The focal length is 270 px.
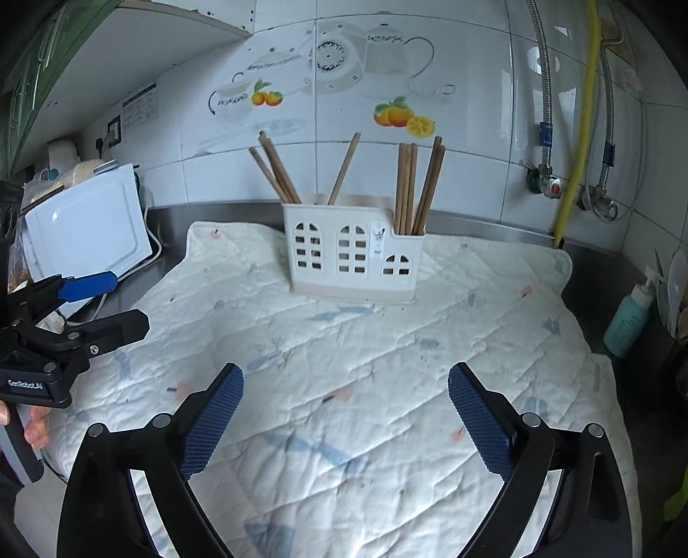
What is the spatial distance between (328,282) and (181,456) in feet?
1.087

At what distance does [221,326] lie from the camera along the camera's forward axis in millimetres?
333

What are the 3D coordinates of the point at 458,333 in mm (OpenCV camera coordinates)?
(151, 71, 322)

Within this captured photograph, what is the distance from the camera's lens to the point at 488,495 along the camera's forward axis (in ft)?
0.458

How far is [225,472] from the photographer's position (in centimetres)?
16.7

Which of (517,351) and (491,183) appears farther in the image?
(491,183)

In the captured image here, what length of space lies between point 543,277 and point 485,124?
281 millimetres

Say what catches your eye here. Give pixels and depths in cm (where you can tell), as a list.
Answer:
- yellow pipe [585, 128]
- teal pump bottle [628, 317]
- quilted cloth [344, 357]: 29.2 cm
- white plastic utensil holder [353, 253]: 35.2 cm
- white appliance [88, 227]

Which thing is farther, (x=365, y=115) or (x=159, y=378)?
(x=365, y=115)

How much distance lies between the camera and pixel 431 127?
35.7cm

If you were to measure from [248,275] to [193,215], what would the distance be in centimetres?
24.1

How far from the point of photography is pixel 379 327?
13.28 inches

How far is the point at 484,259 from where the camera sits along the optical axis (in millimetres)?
402

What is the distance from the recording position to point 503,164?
352mm

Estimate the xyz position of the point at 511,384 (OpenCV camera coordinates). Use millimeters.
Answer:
(191, 117, 242)

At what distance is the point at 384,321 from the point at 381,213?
0.140 metres

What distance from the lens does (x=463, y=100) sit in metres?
0.318

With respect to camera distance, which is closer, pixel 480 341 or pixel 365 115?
pixel 480 341
